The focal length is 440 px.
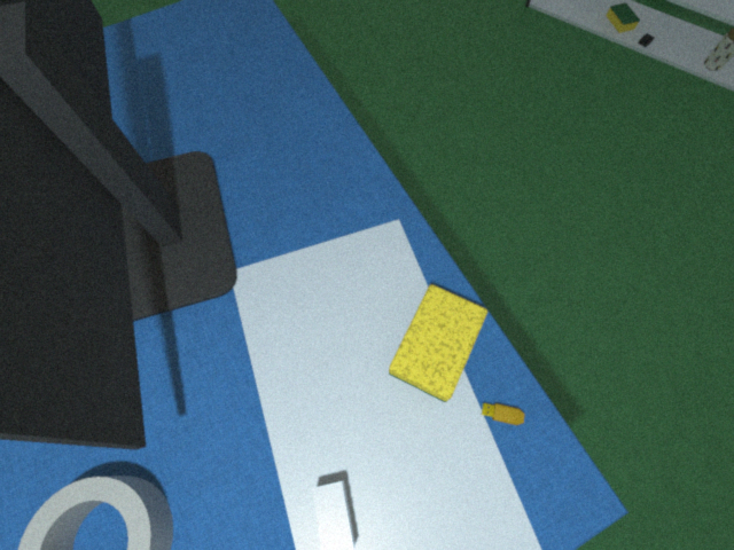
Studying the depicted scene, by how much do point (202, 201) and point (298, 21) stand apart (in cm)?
148.7

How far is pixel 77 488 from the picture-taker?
15.76 inches

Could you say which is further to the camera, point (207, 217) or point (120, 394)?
point (207, 217)

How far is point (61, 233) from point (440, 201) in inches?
46.68

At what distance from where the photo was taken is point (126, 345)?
0.378m

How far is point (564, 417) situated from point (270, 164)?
980 millimetres

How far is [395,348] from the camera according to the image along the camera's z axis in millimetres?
497

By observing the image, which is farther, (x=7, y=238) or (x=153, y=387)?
(x=153, y=387)

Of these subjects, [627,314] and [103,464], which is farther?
[627,314]

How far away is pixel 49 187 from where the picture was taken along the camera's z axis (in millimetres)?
330

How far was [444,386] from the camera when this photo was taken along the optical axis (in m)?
0.451

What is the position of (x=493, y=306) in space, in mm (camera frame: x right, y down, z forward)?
(361, 90, 1257)

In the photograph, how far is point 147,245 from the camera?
542 mm

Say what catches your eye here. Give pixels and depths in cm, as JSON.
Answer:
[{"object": "monitor", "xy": [82, 235], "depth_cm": 35.7}, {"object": "sponge", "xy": [438, 343], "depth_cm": 46.9}, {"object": "USB stick", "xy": [504, 414], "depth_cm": 45.8}]

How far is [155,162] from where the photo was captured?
0.593m

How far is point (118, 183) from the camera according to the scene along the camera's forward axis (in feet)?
1.400

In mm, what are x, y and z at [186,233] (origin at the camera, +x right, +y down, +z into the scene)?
(-225, -52, 549)

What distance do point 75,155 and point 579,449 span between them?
0.556 meters
